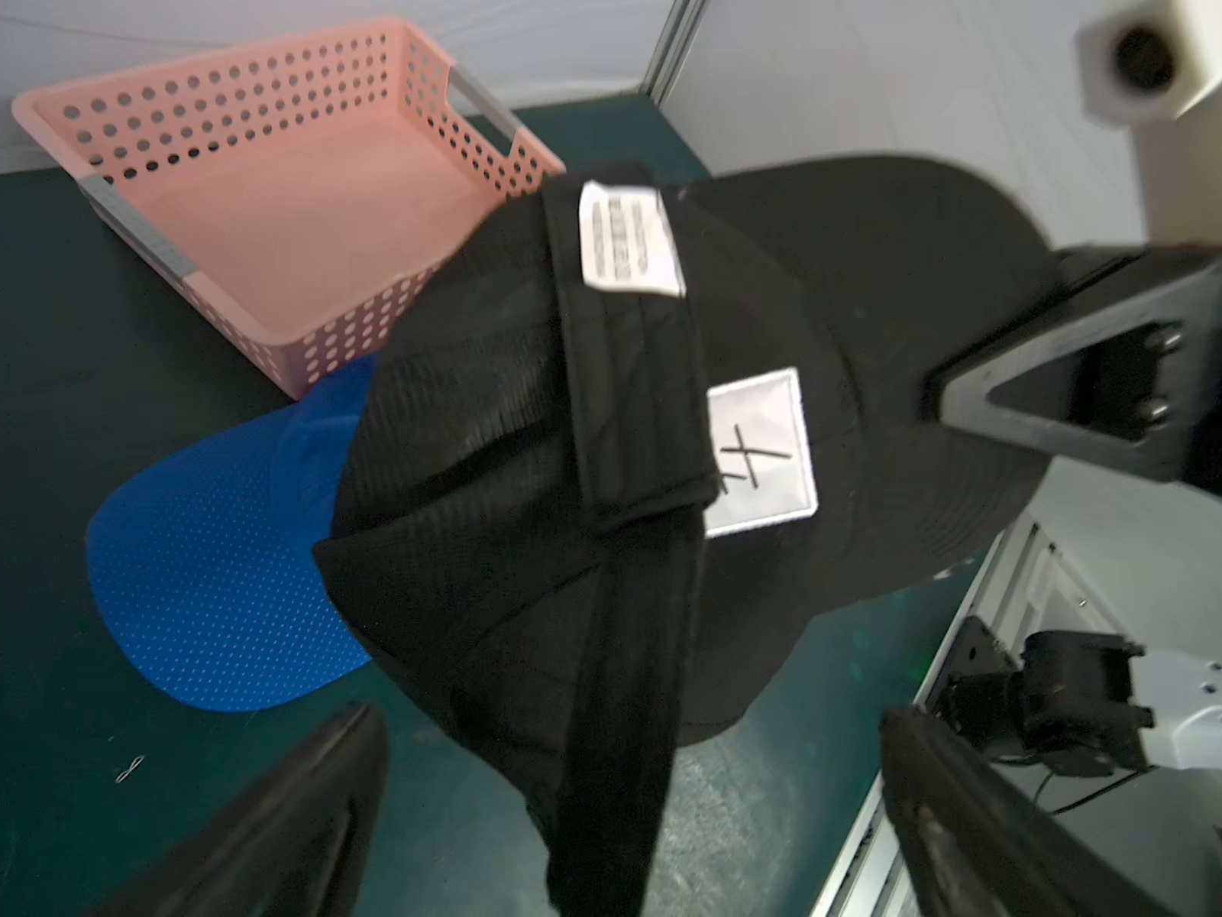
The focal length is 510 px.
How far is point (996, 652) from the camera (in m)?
0.523
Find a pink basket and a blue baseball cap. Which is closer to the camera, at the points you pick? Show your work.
Pink basket: at (290, 170), depth ≈ 43.2 cm
Blue baseball cap: at (219, 616), depth ≈ 27.4 cm
Compare the depths: 27.4 < 43.2
Closer: blue baseball cap
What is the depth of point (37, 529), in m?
0.285
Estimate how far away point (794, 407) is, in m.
0.139
